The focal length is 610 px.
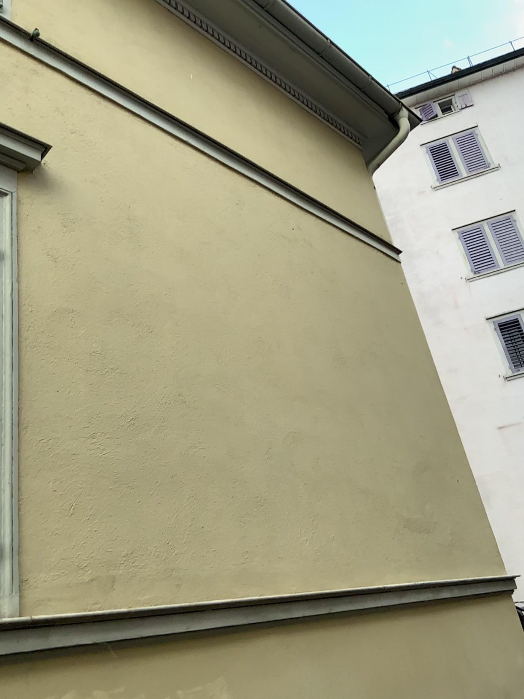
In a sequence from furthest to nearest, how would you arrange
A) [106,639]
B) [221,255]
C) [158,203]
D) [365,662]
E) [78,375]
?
[221,255] > [158,203] > [365,662] > [78,375] > [106,639]

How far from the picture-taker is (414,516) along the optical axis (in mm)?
3971

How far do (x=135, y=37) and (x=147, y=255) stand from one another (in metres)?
1.87

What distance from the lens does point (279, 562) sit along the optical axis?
2940 millimetres

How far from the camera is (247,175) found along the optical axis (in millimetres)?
4418

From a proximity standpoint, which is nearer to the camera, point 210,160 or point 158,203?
point 158,203

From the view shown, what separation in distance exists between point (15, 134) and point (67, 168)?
1.09ft

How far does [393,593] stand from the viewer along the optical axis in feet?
11.1

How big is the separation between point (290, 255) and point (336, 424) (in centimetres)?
128

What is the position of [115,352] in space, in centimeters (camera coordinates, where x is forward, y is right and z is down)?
(279, -67, 1)

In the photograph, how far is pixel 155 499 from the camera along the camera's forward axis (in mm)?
2588

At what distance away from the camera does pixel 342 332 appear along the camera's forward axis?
4362 millimetres

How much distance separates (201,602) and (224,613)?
114 mm

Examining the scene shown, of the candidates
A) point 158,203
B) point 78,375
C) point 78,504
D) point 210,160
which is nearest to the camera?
point 78,504

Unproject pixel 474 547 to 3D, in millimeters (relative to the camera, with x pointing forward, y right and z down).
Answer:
(4413, 1529, 1428)

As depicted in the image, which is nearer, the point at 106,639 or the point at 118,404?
the point at 106,639

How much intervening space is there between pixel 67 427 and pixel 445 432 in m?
3.26

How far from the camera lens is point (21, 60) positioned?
317 cm

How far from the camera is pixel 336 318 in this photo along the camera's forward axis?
4.39m

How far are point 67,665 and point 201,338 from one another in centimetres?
169

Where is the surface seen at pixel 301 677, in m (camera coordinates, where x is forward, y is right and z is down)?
(2.72, 0.18, 1.46)

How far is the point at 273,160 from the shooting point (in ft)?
16.0
